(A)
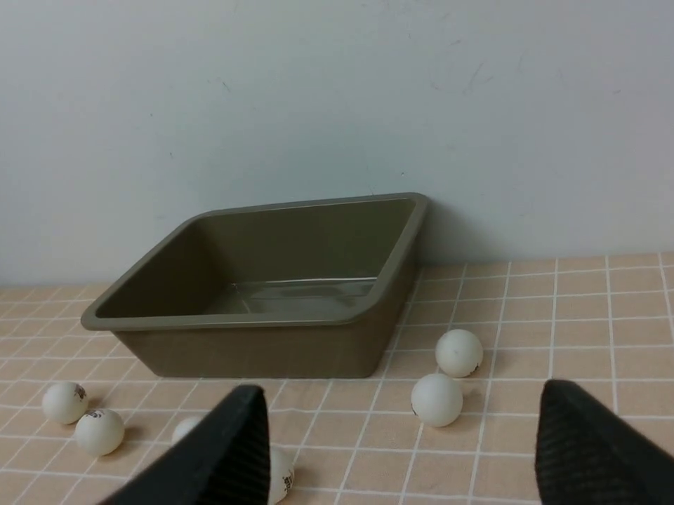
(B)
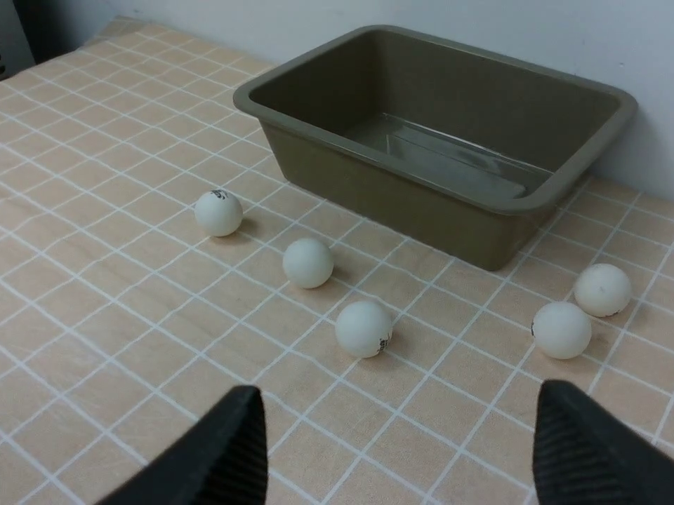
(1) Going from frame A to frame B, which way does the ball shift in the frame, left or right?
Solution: Right.
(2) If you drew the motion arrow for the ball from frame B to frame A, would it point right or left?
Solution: Left.
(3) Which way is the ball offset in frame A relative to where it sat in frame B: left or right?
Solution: Left.
